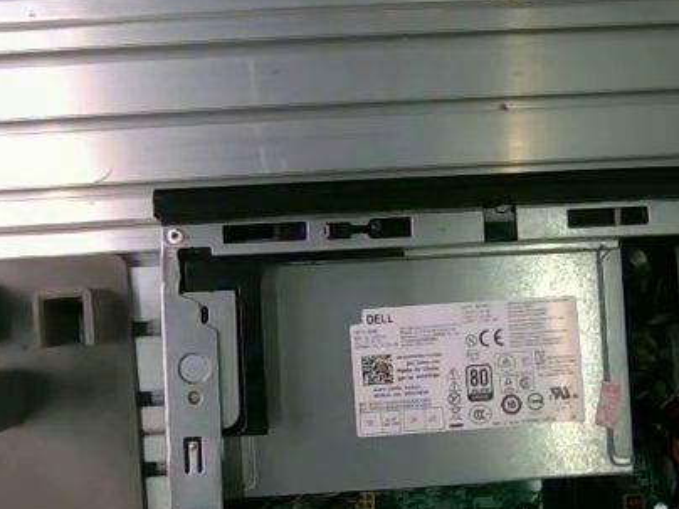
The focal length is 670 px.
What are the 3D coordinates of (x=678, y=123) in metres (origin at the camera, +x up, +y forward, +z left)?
(0.077, 0.407, -0.198)

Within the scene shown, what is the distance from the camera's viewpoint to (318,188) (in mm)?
214

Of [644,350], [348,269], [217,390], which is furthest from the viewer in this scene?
[644,350]

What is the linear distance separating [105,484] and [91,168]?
178mm

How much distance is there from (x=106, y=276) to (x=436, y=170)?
7.76 inches

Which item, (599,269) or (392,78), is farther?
(392,78)

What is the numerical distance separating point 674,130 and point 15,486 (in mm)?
429

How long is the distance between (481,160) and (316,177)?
0.315ft

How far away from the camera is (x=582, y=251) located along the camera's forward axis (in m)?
0.230

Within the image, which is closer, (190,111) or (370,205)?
(370,205)

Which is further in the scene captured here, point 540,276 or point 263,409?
point 540,276

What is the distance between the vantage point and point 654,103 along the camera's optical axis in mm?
407

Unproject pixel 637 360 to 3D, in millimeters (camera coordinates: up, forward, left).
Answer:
(-59, 379, -165)

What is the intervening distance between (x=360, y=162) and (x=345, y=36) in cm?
7.5

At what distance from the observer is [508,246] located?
22.4 cm

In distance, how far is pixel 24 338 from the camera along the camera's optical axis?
356 mm

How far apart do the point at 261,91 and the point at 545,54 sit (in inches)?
6.61

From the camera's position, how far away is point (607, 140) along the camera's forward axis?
1.319ft

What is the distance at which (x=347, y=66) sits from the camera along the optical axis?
39.1 cm

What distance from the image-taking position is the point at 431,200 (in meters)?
0.217

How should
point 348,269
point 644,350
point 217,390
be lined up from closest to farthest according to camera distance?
point 217,390 < point 348,269 < point 644,350

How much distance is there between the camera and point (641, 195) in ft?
0.734

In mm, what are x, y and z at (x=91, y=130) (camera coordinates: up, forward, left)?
(71, 374, 142)
